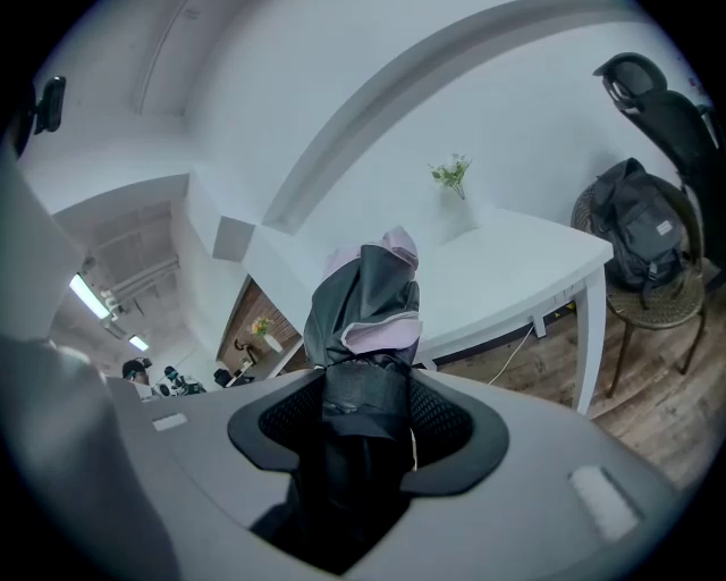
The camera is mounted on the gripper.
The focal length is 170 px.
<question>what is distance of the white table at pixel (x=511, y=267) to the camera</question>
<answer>Measured from the camera, the white table at pixel (x=511, y=267) is 0.287 metres away.</answer>
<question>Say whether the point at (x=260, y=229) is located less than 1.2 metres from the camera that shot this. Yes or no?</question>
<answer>yes</answer>
